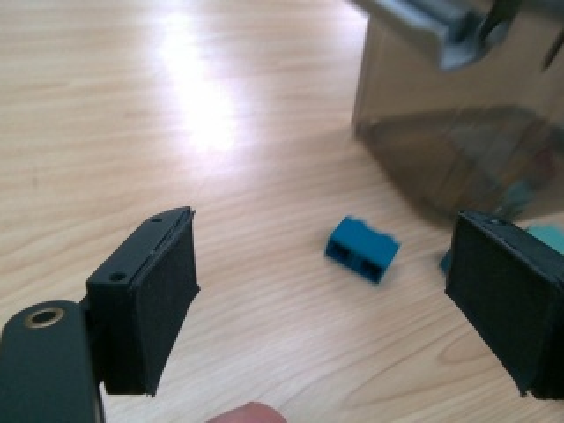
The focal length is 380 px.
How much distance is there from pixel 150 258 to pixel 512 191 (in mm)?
190

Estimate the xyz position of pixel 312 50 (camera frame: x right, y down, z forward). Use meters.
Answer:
(0.031, -0.161, 0.381)

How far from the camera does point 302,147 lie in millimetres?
265

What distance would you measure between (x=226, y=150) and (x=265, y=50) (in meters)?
0.165

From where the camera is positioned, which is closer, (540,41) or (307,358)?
(540,41)

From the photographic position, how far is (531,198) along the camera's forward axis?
0.209 metres

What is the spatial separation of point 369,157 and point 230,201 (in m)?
0.106

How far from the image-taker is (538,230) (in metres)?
0.210

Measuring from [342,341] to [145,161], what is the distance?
0.516 ft

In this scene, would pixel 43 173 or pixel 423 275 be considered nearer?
pixel 423 275

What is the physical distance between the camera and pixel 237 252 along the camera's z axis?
0.195 m

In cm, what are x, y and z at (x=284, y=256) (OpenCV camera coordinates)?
(0.1, 2.3, 19.7)

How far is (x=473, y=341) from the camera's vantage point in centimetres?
17.4

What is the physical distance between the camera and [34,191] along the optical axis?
0.687ft

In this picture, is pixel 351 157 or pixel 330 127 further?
pixel 330 127

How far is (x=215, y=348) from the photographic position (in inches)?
6.30

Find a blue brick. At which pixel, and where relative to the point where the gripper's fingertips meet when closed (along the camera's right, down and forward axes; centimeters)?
[362, 247], offset (2.8, 1.0, 7.3)

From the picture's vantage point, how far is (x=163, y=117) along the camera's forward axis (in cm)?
27.2
